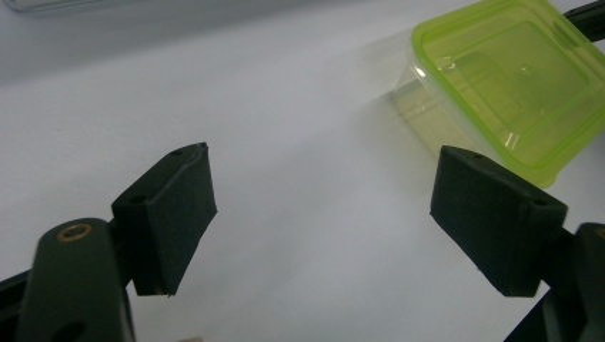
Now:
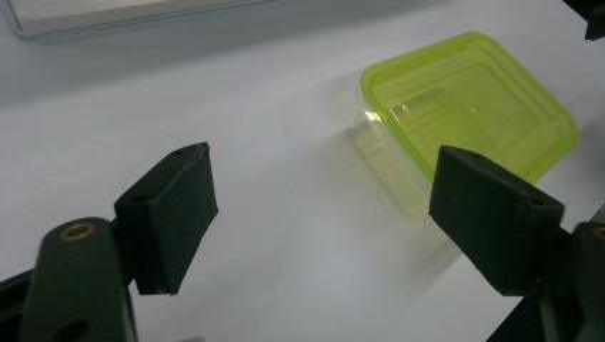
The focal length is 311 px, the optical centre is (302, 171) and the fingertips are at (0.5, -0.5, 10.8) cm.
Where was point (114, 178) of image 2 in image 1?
[119, 162]
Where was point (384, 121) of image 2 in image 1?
[436, 79]
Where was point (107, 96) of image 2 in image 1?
[109, 73]
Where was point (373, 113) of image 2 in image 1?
[424, 70]
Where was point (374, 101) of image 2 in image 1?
[426, 59]
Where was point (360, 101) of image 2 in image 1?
[411, 59]
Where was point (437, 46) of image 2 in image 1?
[482, 3]
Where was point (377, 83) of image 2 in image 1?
[427, 41]
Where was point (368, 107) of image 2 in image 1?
[420, 65]
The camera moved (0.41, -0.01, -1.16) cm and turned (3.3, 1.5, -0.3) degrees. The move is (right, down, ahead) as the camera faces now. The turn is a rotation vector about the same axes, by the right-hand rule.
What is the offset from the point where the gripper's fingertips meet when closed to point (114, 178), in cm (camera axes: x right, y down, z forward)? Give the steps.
Same point in image 1: (119, 162)
Lens distortion: small
Corrected for the turn = (119, 162) rotated by (-3.3, -1.5, 0.3) degrees = (108, 179)
Disparity in x = 108 - 114 = -6 px, too small to triangulate
Estimated depth ≈ 16.3 cm
Right of the camera = (x - centre x) × depth / focal length = (114 - 302) × 16.3 / 311 = -9.9 cm
Down from the camera = (y - centre y) × depth / focal length = (178 - 171) × 16.3 / 311 = 0.4 cm
From the fingertips = (right, down, depth) - fingertips = (-9.9, 0.4, 16.3) - (0.5, -0.5, 10.8) = (-10.4, 0.9, 5.5) cm
Would closing now pinch that exact spot? no
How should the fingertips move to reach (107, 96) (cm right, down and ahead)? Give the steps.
Same point in image 1: (109, 73)
Lens distortion: small
Corrected for the turn = (109, 73) rotated by (-3.3, -1.5, 0.3) degrees = (101, 90)
Disparity in x = 101 - 107 = -6 px, too small to triangulate
Estimated depth ≈ 18.3 cm
Right of the camera ≈ -11.6 cm
Down from the camera ≈ -4.5 cm
From the fingertips = (right, down, depth) - fingertips = (-11.6, -4.5, 18.3) - (0.5, -0.5, 10.8) = (-12.1, -4.0, 7.5) cm
Would closing now pinch that exact spot? no
